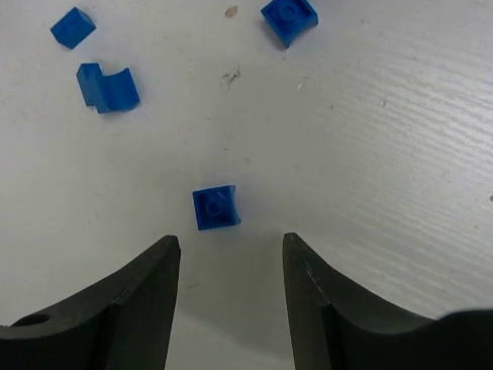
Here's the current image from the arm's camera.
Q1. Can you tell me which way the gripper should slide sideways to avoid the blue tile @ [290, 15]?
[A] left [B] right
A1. [A]

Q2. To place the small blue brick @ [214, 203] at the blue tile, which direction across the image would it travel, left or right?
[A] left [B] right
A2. [B]

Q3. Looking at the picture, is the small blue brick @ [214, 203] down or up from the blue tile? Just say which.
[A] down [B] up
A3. [A]

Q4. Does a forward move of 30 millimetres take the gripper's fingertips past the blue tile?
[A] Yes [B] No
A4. [B]

